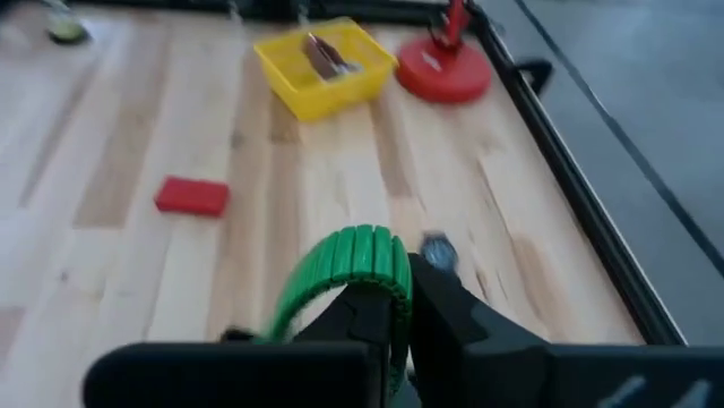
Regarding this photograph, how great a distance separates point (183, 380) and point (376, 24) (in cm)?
68.3

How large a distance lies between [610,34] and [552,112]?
1.297m

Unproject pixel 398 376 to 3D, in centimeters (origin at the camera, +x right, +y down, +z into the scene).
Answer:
(0.9, 4.1, 8.9)

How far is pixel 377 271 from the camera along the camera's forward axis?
80mm

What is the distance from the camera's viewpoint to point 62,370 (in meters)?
0.273

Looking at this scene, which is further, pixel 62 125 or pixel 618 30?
pixel 618 30

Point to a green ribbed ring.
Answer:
(346, 272)

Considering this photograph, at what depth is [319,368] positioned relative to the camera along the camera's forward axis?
3.6 cm

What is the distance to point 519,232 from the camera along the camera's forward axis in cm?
40.8

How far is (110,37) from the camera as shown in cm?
51.6

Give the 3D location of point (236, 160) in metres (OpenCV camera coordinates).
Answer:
(-0.142, -0.051, 0.416)

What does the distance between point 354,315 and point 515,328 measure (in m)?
0.028

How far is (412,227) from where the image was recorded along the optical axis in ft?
1.293

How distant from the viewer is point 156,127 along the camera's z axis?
1.407 feet

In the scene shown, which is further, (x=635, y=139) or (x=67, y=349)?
(x=635, y=139)

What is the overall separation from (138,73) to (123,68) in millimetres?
22

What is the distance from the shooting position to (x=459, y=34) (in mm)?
516

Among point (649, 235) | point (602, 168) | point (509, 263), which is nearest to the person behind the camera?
point (509, 263)
